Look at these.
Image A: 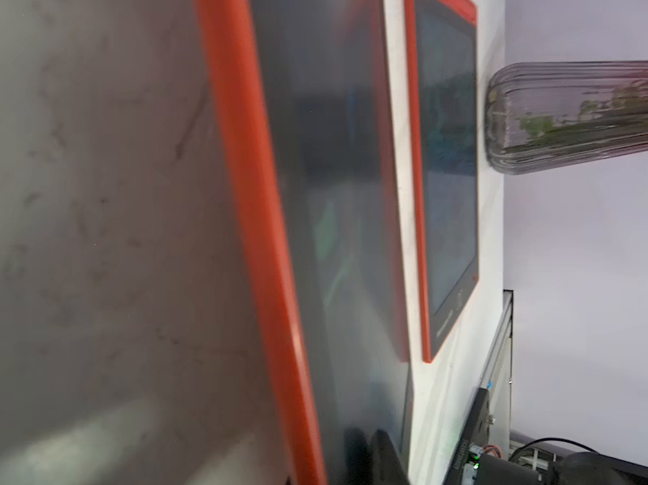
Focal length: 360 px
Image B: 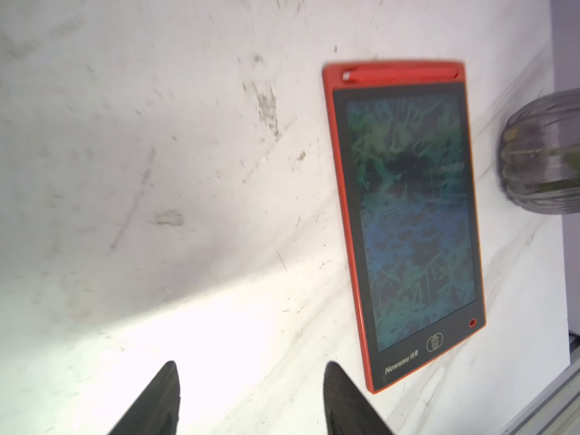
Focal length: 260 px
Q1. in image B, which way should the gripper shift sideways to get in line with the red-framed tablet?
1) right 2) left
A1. 1

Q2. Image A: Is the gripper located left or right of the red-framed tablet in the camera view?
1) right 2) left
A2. 2

